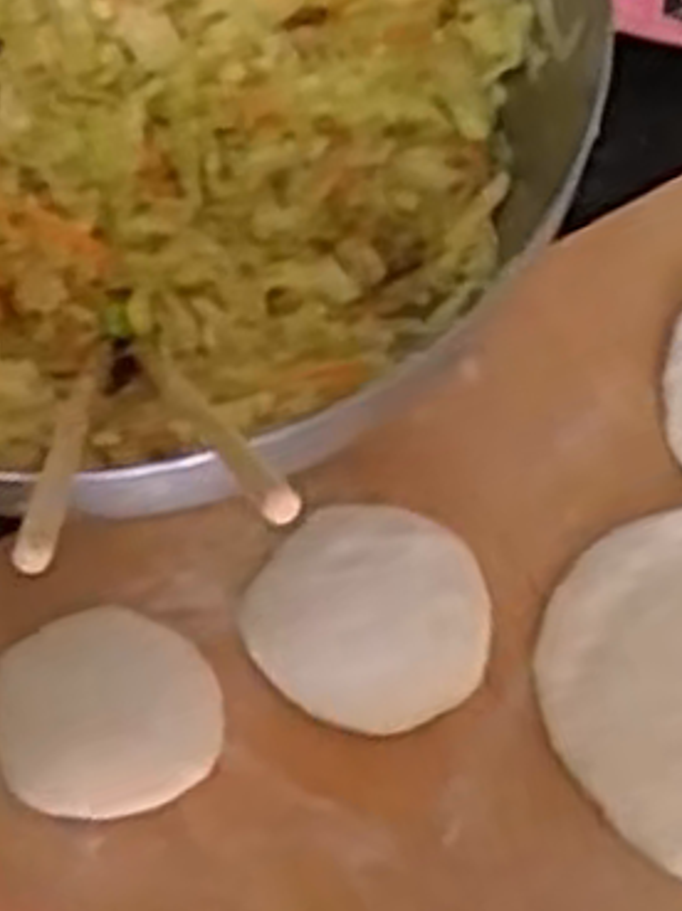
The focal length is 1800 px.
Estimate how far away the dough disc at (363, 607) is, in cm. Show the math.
Edge pixels: (237, 620), (492, 620)
True span: about 7.0 cm
Apparent span = 492 - 237 = 255 px
Depth = focal length * true span / apparent span = 1800 * 7.0 / 255 = 49.4 cm
